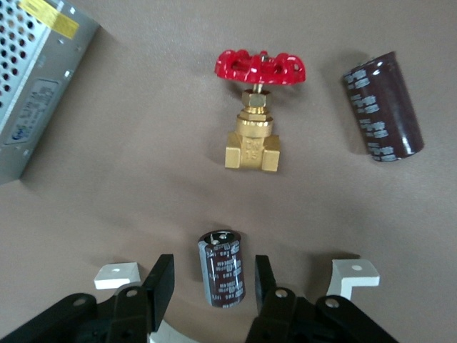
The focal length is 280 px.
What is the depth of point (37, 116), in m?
0.18
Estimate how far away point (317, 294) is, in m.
0.22
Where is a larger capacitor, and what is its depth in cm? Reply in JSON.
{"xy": [382, 106], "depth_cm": 16.4}
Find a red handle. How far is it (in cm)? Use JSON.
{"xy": [246, 69], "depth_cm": 14.6}
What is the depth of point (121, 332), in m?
0.09
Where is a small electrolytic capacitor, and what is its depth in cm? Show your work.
Location: (222, 268)
Opposite edges: (218, 230), (225, 307)
Span in the image = √((225 − 218)² + (307 − 230)²) = 77 px
True span ≈ 5.3 cm
Depth = focal length × true span / span in the image = 280 × 5.3 / 77 = 19.3 cm
